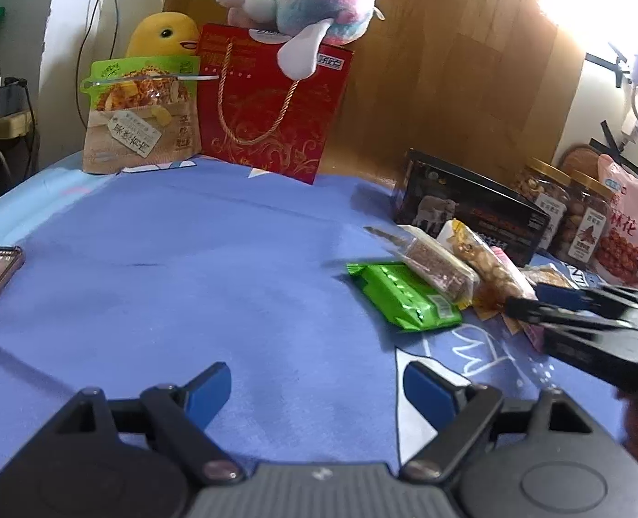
At which pixel can you see a yellow plush duck, and how far away, in centimeters? If something is missing from the image, reply "skip".
Answer:
(161, 35), 35.6cm
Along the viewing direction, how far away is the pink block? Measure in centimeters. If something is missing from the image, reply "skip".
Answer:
skip
Checking: how far is the big wooden board at (451, 87) from the point at (406, 13)? Measure in centimeters. If something is missing from the image, reply "skip".
Answer:
14.7
Quick one: depth of the point at (96, 453)? Measure in centimeters.
Answer:
5.3
Do you see a blue cloth anywhere? Write 1 for yes and 0 for no.
Answer:
1
